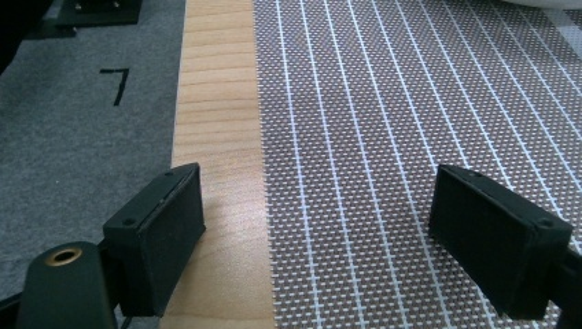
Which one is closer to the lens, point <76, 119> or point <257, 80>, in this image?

Point <257, 80>.

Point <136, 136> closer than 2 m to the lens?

Yes.

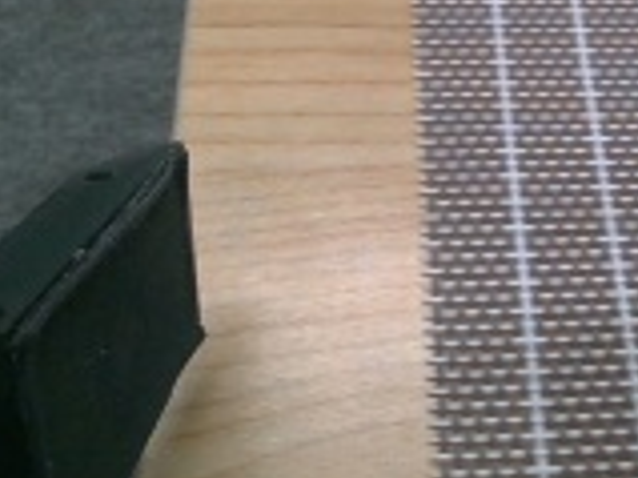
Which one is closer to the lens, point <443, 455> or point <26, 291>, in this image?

Point <26, 291>.

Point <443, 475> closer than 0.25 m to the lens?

Yes.

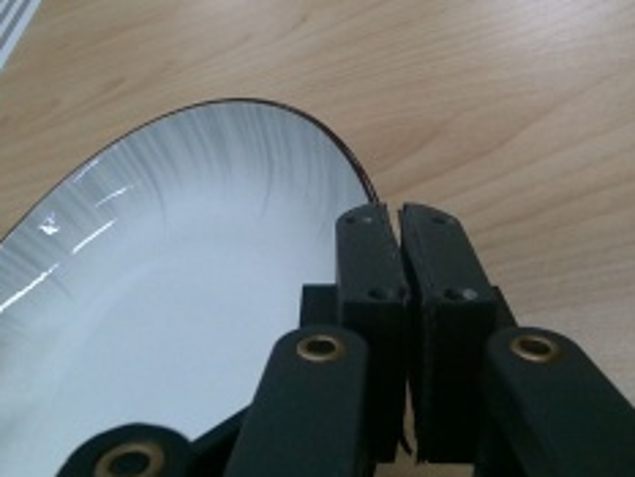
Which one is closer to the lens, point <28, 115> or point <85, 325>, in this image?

Point <85, 325>.

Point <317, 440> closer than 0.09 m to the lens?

Yes.

